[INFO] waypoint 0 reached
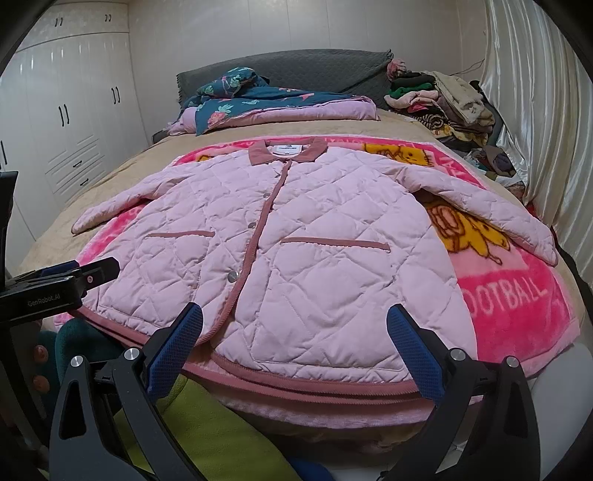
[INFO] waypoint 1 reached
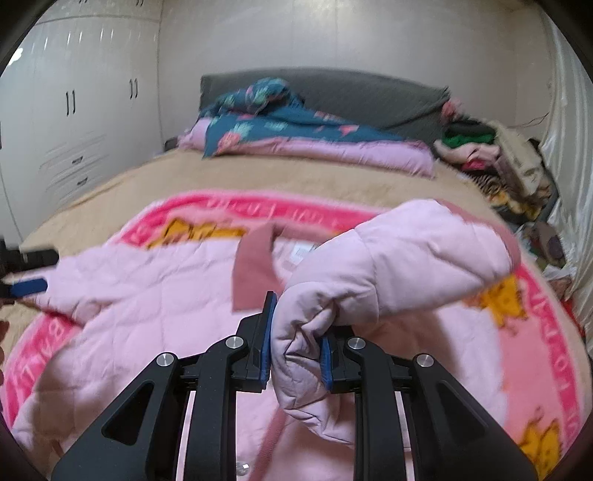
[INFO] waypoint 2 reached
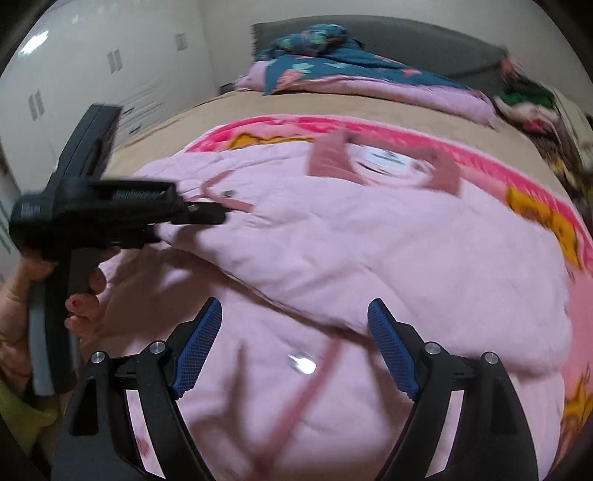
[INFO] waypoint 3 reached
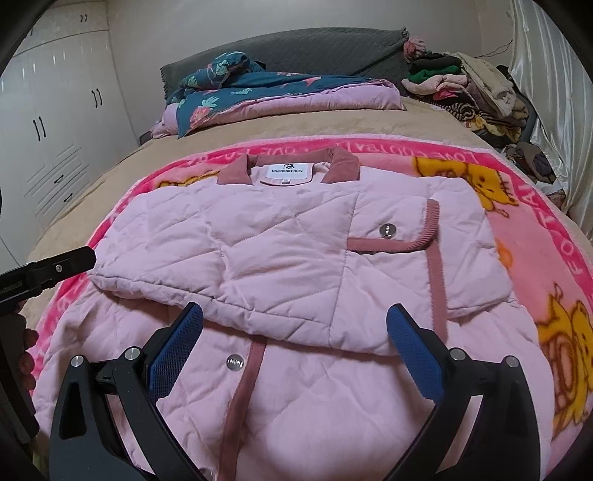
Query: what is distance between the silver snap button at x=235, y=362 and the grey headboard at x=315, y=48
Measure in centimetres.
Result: about 194.0 centimeters
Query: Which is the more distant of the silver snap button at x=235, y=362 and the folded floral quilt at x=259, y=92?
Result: the folded floral quilt
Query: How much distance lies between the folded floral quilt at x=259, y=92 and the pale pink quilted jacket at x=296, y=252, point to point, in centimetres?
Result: about 113.0 centimeters
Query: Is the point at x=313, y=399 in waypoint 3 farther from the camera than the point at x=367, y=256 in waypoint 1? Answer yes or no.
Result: yes
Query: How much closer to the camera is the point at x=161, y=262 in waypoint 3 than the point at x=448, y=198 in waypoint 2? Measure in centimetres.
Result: 3.0 centimeters
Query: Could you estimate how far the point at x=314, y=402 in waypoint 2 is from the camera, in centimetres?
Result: about 11.3 centimeters
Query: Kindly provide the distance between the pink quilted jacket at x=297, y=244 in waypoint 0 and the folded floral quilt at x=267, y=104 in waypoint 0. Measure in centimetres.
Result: about 134.7 centimeters
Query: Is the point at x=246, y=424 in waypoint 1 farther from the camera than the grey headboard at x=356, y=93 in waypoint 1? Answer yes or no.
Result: no
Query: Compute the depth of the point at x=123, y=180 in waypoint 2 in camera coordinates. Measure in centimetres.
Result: about 10.2 centimeters
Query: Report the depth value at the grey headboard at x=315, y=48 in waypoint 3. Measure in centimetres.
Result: about 126.3 centimeters
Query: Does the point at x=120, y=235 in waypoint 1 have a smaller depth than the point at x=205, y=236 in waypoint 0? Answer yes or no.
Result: no
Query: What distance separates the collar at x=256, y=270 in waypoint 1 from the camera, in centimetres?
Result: about 30.5 centimeters
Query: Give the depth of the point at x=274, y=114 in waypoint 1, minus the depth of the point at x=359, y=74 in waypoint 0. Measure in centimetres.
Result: -43.0 centimeters
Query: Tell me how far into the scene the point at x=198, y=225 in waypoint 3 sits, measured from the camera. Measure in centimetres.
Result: about 19.9 centimeters
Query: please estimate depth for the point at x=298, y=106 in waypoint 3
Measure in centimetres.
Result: about 92.5 centimeters
